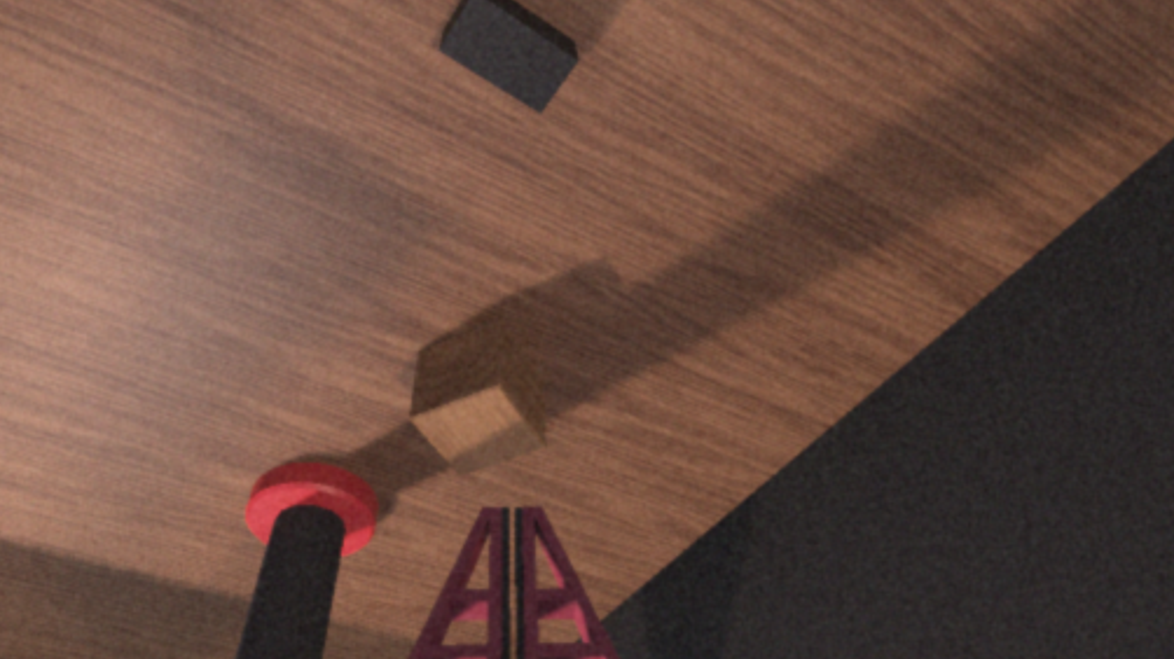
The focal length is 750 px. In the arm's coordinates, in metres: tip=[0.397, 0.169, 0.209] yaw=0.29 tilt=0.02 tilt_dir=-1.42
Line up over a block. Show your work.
Block: at (508, 45)
Spot straight below the gripper: (511, 37)
Offset right in the picture ~ -0.001 m
Offset up in the picture ~ -0.004 m
Picture right, in the arm's axes = (cos(yaw), sin(yaw)) = (cos(0.29), sin(0.29)) = (0.958, 0.286)
Picture up, in the arm's axes = (-sin(yaw), cos(yaw)) = (-0.286, 0.958)
Move = offset right * picture right + offset up * picture up = -0.001 * (0.958, 0.286) + (-0.004) * (-0.286, 0.958) = (0.000, -0.004) m
Goal = tip + move = (0.397, 0.169) + (0.000, -0.004) = (0.397, 0.165) m
Length of the move = sqrt(0.000**2 + (-0.004)**2) = 0.004 m
Lined up before the move (within 0.02 m)? 0.004 < 0.02, so yes
